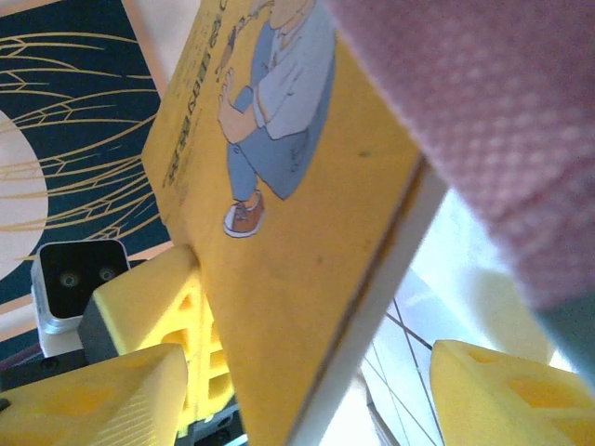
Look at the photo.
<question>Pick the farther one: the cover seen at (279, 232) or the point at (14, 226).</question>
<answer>point at (14, 226)</answer>
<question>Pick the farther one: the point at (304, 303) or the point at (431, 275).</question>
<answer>point at (431, 275)</answer>
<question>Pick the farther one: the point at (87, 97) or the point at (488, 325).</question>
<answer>point at (87, 97)</answer>
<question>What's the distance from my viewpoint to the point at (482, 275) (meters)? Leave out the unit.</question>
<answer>0.121</answer>
